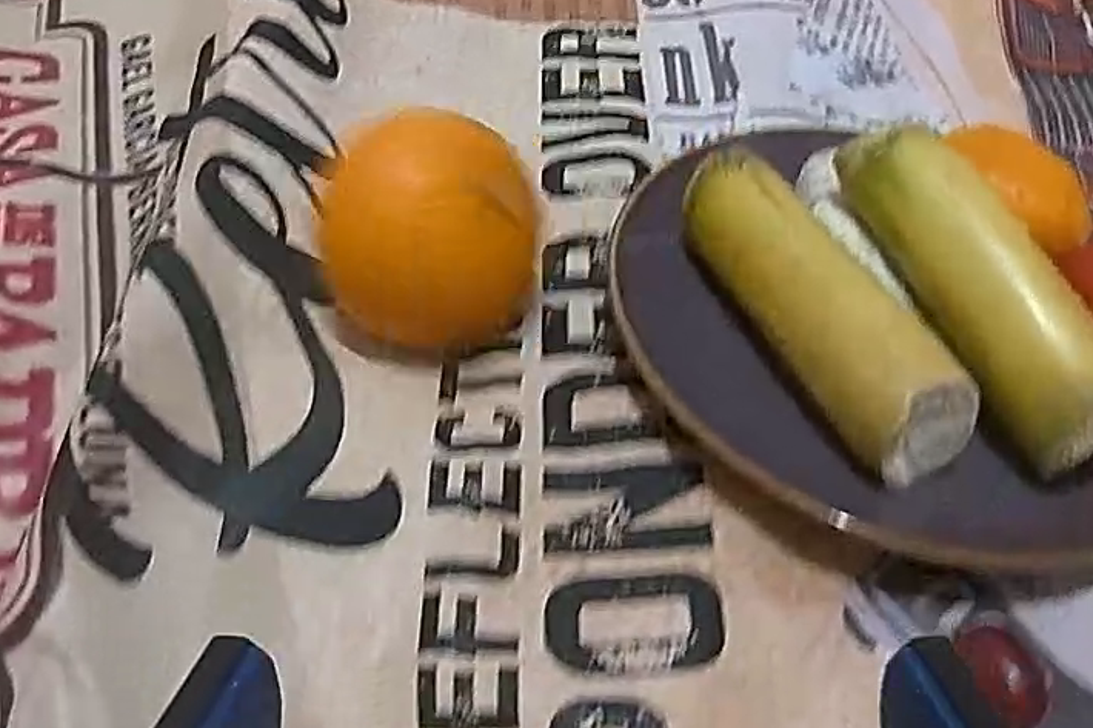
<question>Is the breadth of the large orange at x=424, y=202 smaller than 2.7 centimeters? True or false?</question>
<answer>False</answer>
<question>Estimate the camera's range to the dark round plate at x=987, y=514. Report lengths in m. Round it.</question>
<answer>0.23 meters</answer>
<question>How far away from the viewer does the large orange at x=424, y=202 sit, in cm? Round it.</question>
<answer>24 centimeters</answer>
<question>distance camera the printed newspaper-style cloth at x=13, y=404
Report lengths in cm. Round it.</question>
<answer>23 centimeters</answer>
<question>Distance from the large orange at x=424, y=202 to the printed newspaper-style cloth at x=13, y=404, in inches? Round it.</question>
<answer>5 inches</answer>
